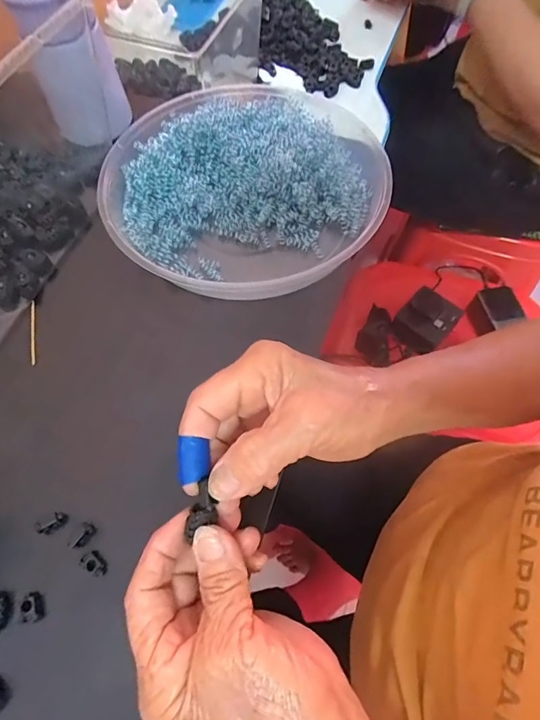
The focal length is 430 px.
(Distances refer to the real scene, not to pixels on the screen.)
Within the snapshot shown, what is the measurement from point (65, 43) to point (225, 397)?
1.099ft

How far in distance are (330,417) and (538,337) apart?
18.2cm

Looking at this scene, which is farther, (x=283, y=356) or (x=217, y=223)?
(x=217, y=223)

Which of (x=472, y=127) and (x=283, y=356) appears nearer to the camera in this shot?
(x=283, y=356)

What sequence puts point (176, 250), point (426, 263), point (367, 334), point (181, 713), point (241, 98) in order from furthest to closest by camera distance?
point (426, 263), point (367, 334), point (241, 98), point (176, 250), point (181, 713)

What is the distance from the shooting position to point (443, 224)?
0.78 meters

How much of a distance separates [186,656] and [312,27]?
0.80 metres

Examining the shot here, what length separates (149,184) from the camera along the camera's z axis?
38.1 centimetres

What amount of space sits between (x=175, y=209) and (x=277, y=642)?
325 millimetres

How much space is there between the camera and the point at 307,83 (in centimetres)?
61.9

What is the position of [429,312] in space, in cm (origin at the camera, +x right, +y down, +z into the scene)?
(22.6, -6.7, 61.0)

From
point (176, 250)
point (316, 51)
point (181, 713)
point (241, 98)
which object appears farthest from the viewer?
point (316, 51)

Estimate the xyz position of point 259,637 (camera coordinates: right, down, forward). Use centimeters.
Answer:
(-0.5, 12.0, 18.7)

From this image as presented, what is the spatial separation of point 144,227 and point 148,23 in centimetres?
52.5

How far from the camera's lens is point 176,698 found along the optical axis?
17.9 cm

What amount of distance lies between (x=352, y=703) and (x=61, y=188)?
1.425 feet

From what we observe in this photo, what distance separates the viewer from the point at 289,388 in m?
0.21

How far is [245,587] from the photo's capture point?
206 millimetres

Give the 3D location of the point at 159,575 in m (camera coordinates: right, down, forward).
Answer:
(-0.053, 0.103, 0.206)

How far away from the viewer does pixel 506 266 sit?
82.1cm

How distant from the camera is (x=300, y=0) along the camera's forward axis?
71.6 cm

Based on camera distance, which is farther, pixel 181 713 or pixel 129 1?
pixel 129 1

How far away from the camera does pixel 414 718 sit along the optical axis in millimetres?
253
